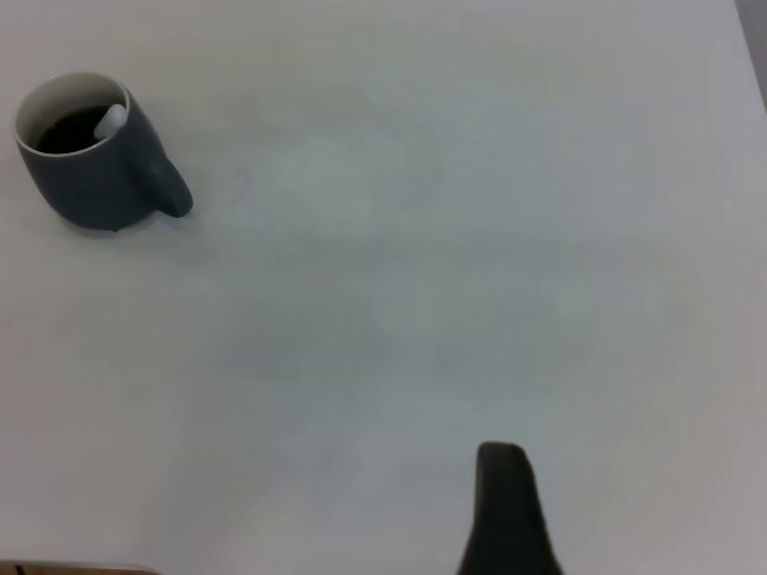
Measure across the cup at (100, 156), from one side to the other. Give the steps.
Physical span ≈ 9.2 cm
Edges: (40, 192), (151, 127)
Apparent span = √((151 - 40)² + (192 - 127)²) = 129 px
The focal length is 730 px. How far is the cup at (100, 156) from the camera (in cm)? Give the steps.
Distance = focal length × physical span / apparent span = 730 × 9.2 / 129 = 52.1 cm
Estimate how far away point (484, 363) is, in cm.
51.4
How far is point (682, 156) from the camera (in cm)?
60.9
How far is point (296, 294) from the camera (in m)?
0.540
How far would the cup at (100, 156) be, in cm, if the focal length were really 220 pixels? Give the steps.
Distance = focal length × physical span / apparent span = 220 × 9.2 / 129 = 15.7 cm
